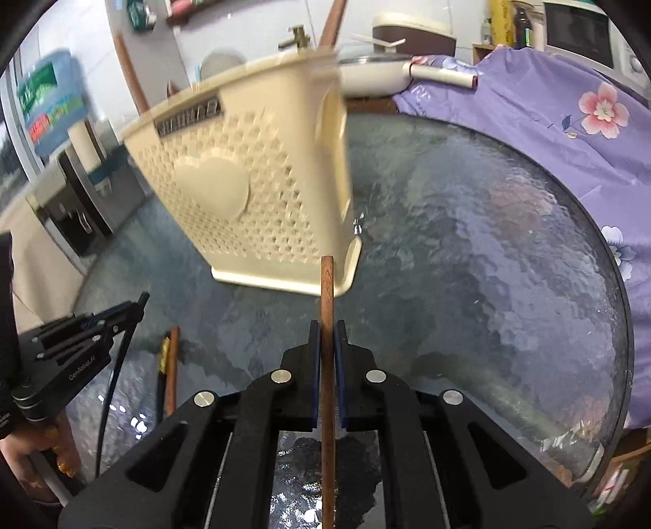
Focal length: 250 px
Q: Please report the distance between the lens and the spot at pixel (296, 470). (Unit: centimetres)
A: Close to 10.8 centimetres.
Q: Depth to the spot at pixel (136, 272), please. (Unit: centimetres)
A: Approximately 26.5 centimetres.
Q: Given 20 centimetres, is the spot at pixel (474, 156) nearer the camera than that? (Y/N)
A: N
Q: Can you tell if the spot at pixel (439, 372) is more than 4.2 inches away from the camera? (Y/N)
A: Y
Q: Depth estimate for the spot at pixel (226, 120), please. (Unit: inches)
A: I'd estimate 3.7 inches.
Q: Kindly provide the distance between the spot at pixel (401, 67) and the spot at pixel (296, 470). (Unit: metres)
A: Just about 0.766 metres.
